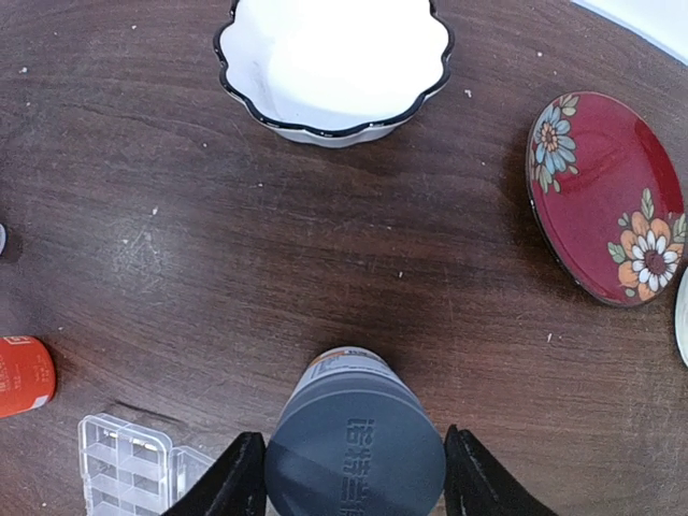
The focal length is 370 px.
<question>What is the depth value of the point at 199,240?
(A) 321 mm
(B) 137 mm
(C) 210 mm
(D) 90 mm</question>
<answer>C</answer>
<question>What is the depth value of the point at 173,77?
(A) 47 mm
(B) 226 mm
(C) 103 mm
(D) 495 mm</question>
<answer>B</answer>
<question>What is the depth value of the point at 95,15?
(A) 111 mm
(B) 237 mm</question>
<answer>B</answer>
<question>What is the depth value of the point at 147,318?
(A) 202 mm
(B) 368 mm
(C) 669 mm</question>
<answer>A</answer>
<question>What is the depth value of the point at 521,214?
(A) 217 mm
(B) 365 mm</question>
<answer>A</answer>
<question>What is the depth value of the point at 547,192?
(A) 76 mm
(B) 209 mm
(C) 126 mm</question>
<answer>B</answer>
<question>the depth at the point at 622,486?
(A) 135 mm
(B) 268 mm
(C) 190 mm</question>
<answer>C</answer>
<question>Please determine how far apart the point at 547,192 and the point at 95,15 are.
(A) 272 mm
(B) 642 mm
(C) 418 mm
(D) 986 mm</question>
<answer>C</answer>
